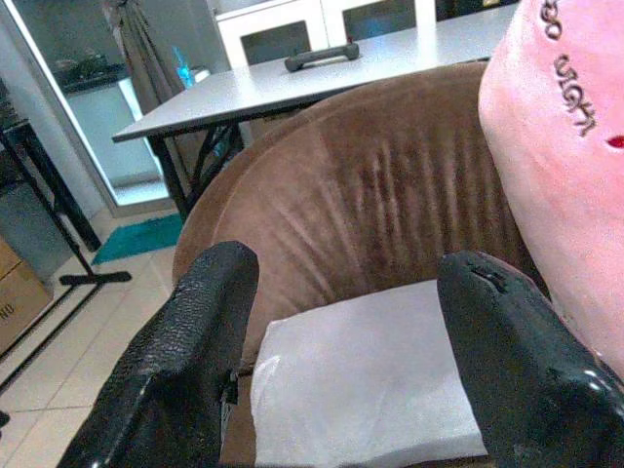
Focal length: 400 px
the grey cushion at pixel (371, 391) camera distance = 16.7 in.
the point at (489, 224) range from camera = 25.0 in.
depth of the point at (303, 370) = 18.2 in.
estimated depth of the point at (297, 218) = 26.3 in.
